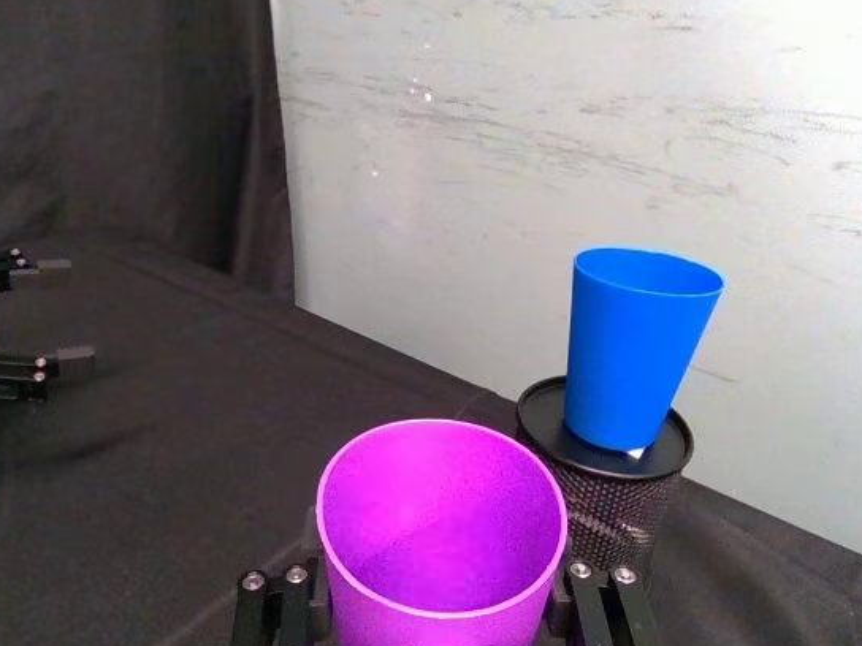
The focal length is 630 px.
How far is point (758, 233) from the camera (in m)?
0.580
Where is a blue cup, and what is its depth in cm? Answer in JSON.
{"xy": [644, 304], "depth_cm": 24.7}
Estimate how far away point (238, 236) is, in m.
0.974
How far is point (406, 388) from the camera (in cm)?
50.5
